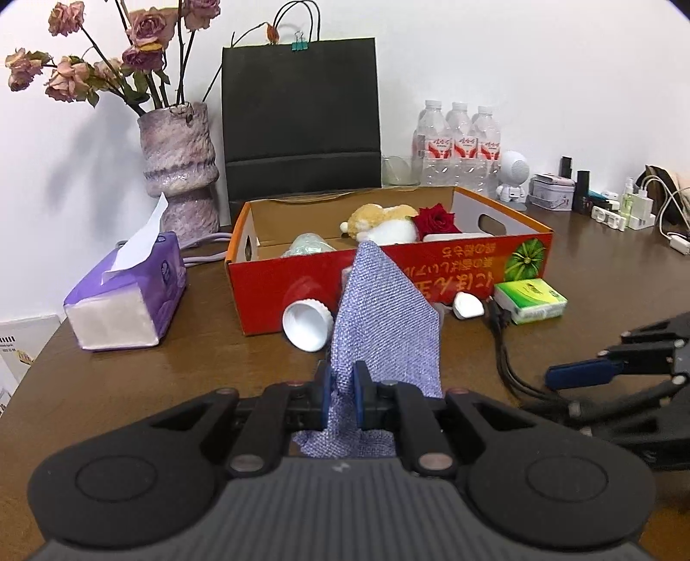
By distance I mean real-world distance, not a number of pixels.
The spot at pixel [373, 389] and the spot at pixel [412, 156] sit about 24.6 in from each other.
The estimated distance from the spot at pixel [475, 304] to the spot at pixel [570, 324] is 4.3 in.
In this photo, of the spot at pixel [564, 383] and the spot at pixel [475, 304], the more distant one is the spot at pixel [475, 304].
